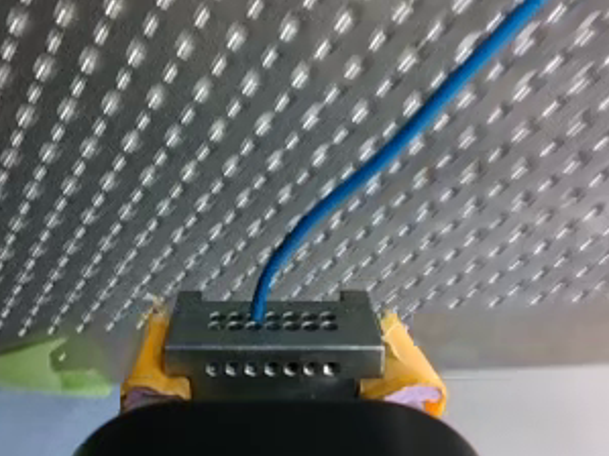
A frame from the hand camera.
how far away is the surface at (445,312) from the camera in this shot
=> 33.7 centimeters.
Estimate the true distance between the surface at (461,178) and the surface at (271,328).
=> 17.4 centimeters.
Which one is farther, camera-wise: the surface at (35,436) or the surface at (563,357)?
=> The surface at (35,436).
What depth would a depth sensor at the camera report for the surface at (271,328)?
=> 11.9 centimeters.
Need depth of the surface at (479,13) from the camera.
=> 21.8 centimeters.
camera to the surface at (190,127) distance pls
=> 25.7 centimeters.
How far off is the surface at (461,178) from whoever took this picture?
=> 27.0 centimeters.
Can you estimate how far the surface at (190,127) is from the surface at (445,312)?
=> 17.2 centimeters.
